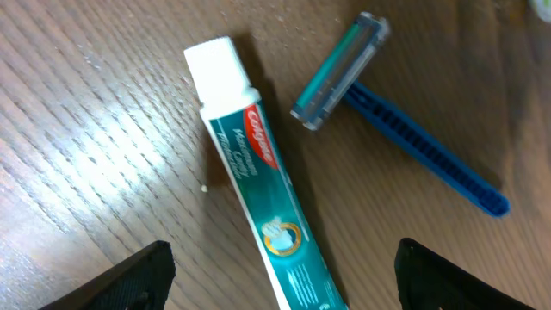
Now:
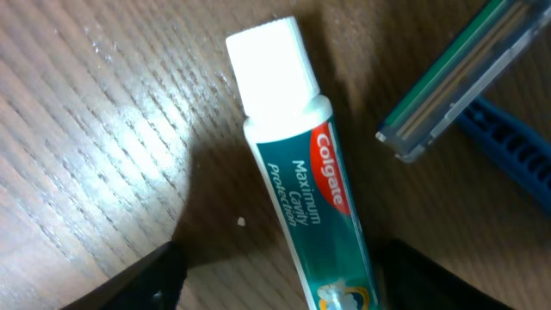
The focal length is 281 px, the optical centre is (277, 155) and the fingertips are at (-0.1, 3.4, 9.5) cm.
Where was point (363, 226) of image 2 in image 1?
[293, 181]
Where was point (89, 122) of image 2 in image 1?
[81, 116]
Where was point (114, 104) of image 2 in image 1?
[102, 101]
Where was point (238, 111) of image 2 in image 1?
[196, 102]
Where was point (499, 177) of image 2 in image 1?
[386, 143]
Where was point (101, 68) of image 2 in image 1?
[91, 75]
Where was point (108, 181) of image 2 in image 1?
[98, 162]
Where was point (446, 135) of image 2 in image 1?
[344, 114]
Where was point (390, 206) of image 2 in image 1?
[313, 169]
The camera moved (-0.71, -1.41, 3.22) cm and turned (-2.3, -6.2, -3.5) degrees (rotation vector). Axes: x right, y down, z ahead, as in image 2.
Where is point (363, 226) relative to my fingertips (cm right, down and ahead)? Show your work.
Same point in image 1: (293, 181)
Lens distortion: small
Corrected for the turn = (293, 181) rotated by (2.3, 6.2, 3.5) degrees = (322, 172)
Disparity in y = 172 - 226 = -54 px
Pixels from centre = 172 - 155 = 17 px
Depth = (focal length · move down - pixels from centre · move ahead) / disparity = (281 · (-1.41) - 17 · 3.22) / (-54) = (-396.21 - 54.74) / (-54) = -450.95 / (-54) = 8.4 cm
Right of the camera = (x - centre x) · depth / focal length = (363 - 277) · 8.4 / 281 = 2.6 cm
Down from the camera = (y - centre y) · depth / focal length = (226 - 155) · 8.4 / 281 = 2.1 cm
Offset = (right, down, depth) - fingertips = (2.6, 2.1, 8.4) - (-0.1, 3.4, 9.5) = (2.7, -1.3, -1.1) cm
Between the fingers? maybe
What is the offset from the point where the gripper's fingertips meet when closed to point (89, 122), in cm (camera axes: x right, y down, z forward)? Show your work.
Same point in image 1: (81, 116)
Lens distortion: small
Corrected for the turn = (81, 116) rotated by (2.3, 6.2, 3.5) degrees = (125, 97)
Disparity in x = 125 - 89 = 36 px
Pixels from centre = 125 - 277 = -152 px
Depth = (focal length · move right - pixels from centre · move ahead) / disparity = (281 · (-0.71) - (-152) · 3.22) / 36 = (-199.51 - (-489.44)) / 36 = 289.93 / 36 = 8.1 cm
Right of the camera = (x - centre x) · depth / focal length = (89 - 277) · 8.1 / 281 = -5.4 cm
Down from the camera = (y - centre y) · depth / focal length = (122 - 155) · 8.1 / 281 = -1.0 cm
Offset = (right, down, depth) - fingertips = (-5.4, -1.0, 8.1) - (-0.1, 3.4, 9.5) = (-5.3, -4.4, -1.4) cm
Between the fingers? no
